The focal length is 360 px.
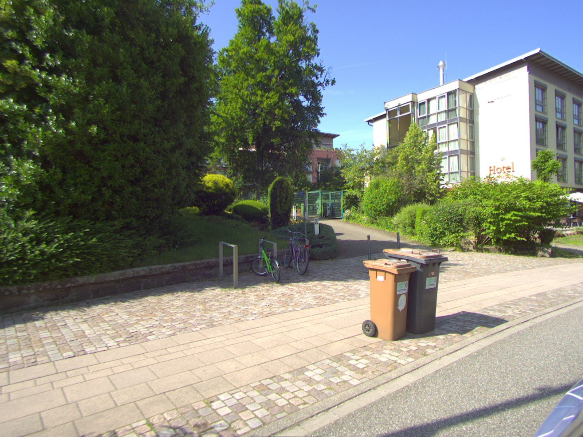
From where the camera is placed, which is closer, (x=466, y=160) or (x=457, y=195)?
(x=457, y=195)

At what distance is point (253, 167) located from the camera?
36.1m

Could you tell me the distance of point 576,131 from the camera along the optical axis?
1418 inches

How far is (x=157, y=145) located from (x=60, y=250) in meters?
2.84

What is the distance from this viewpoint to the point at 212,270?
862 cm

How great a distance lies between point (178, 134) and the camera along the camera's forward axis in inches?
337

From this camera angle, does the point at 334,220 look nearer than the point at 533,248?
No

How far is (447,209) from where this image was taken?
634 inches

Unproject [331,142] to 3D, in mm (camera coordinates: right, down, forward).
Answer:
(7707, -14105, 69578)

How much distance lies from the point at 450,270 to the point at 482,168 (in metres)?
28.2

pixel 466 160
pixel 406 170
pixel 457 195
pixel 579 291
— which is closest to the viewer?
pixel 579 291

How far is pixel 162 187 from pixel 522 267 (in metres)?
10.5

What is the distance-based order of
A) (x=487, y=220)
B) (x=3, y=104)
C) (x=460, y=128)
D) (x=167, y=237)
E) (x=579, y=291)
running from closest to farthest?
(x=3, y=104)
(x=579, y=291)
(x=167, y=237)
(x=487, y=220)
(x=460, y=128)

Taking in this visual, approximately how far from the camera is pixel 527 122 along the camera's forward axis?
30742 millimetres

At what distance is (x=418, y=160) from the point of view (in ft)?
85.2

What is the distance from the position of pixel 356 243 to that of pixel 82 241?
11987 millimetres

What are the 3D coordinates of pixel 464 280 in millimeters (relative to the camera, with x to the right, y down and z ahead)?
(4065, 1409, 8550)

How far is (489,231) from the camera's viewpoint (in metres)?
15.1

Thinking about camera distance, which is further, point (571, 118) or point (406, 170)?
point (571, 118)

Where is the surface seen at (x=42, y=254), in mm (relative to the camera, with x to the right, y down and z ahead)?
(-4130, 565, 5954)

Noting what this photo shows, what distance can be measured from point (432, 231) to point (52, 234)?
14.1 meters

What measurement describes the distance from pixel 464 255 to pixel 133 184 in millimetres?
11110

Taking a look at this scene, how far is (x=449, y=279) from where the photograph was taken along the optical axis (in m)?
8.65
